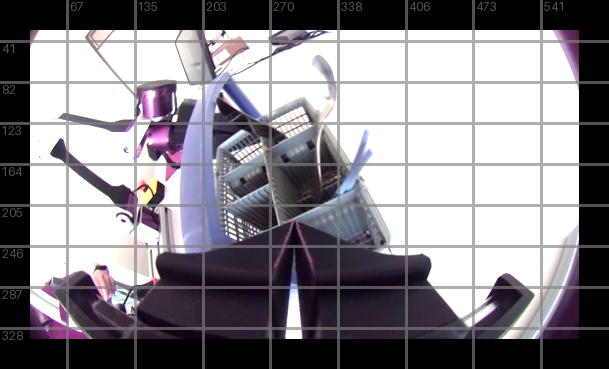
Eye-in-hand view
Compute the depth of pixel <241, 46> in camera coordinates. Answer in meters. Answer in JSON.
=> {"value_m": 1.739}
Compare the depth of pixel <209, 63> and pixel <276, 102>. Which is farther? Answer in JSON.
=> {"value": "pixel <209, 63>"}
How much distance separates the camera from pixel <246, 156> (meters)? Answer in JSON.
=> {"value_m": 0.310}
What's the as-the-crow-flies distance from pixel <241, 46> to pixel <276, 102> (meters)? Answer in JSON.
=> {"value_m": 1.800}
